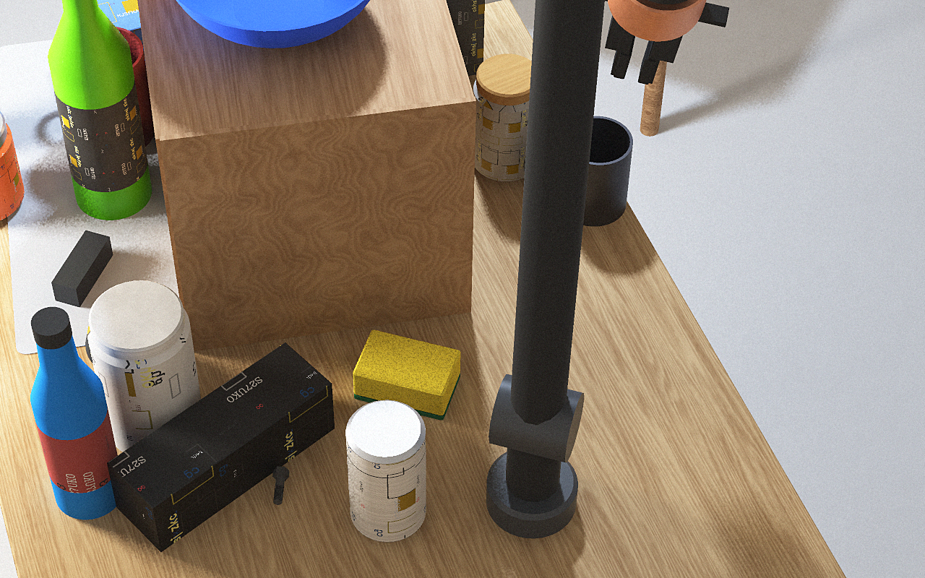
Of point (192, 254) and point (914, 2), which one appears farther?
point (914, 2)

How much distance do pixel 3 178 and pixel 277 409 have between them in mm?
406

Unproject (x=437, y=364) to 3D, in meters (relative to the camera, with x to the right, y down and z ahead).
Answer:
(-0.023, 0.068, 1.725)

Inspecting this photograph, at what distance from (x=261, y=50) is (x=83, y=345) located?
1.126 feet

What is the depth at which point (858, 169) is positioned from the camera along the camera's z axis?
9.193 feet

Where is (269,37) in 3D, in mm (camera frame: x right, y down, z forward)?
(-160, -210, 1587)

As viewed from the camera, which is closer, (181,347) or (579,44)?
(579,44)

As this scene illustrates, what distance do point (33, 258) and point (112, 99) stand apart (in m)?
0.190

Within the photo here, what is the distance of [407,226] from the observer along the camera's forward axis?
170.9 cm

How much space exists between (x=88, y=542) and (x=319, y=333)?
11.84 inches

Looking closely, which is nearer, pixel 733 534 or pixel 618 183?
pixel 733 534

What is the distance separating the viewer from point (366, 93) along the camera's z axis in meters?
1.615

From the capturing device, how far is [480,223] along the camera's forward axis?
1.894m

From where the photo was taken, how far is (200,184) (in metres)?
1.620

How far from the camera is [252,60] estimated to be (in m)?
1.641

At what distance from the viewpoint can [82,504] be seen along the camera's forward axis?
163.7cm

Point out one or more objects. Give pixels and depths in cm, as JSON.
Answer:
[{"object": "block", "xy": [82, 269], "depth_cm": 181.1}, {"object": "bottle", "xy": [71, 420], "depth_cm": 155.1}]

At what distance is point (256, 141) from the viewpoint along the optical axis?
62.84 inches
